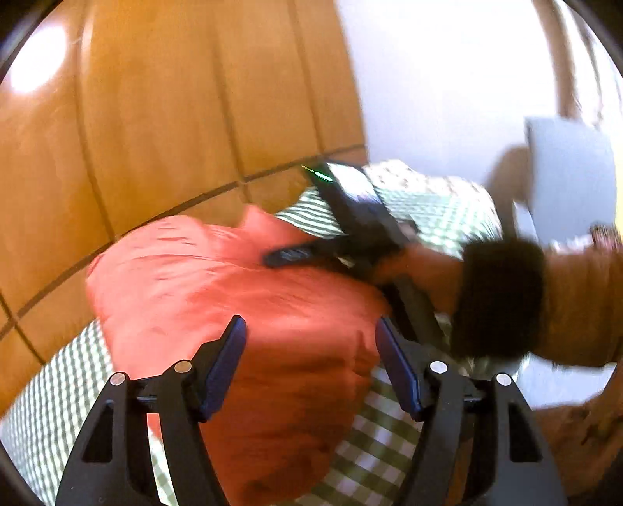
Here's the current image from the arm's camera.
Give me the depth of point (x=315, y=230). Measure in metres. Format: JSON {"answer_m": 0.561}
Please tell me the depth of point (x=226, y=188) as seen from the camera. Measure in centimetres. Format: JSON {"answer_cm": 59.5}
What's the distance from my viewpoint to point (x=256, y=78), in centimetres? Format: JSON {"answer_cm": 55.1}
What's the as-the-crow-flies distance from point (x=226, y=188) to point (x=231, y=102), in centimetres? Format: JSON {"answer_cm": 24.8}
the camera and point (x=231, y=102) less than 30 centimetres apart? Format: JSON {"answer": false}
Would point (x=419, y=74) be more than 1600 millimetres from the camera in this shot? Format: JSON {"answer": false}
